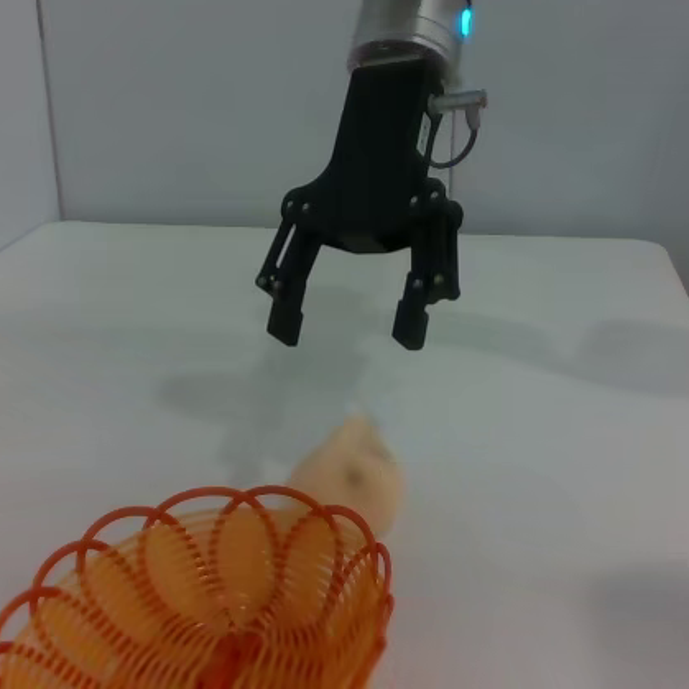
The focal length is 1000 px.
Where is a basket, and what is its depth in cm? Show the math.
Position in the image: (260, 586)
Edges: (32, 587), (388, 587)
Apparent span = 388 - 32 = 356 px
Real span ≈ 14.1 cm
Distance from the camera = focal length * real span / apparent span = 1000 * 14.1 / 356 = 39.6 cm
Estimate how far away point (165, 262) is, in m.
0.869
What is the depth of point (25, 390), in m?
0.635
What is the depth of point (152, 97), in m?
0.916
